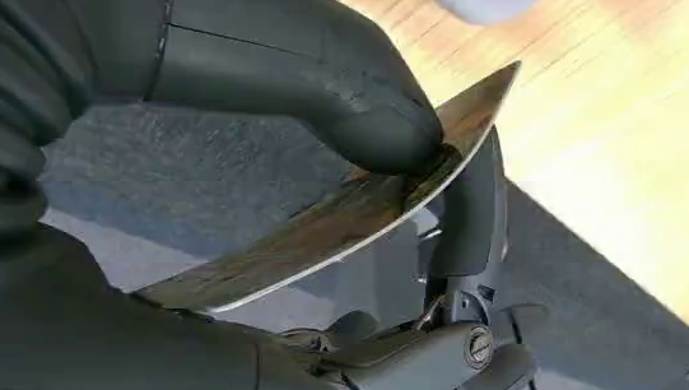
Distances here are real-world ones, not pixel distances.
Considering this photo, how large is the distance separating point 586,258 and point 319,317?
94.6cm

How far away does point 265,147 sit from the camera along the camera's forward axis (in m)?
1.286

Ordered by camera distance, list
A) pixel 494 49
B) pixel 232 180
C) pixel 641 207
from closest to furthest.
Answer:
pixel 494 49
pixel 641 207
pixel 232 180

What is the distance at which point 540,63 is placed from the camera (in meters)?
0.219

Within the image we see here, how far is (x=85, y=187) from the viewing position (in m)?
1.328

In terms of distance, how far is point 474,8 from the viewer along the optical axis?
170mm

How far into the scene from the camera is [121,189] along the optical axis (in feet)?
4.406

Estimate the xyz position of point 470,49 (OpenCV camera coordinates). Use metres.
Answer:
(0.049, -0.056, 0.212)

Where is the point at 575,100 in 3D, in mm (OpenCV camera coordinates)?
(102, -42, 235)

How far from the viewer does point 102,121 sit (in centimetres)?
119.1

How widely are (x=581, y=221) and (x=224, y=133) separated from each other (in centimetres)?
102.5

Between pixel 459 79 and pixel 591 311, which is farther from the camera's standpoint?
pixel 591 311

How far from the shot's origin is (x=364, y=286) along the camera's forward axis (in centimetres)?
124.8

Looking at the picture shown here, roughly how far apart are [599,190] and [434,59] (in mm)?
137

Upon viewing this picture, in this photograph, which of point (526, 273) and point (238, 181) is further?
point (526, 273)

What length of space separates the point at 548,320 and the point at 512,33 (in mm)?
2162

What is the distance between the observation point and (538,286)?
192.8 centimetres
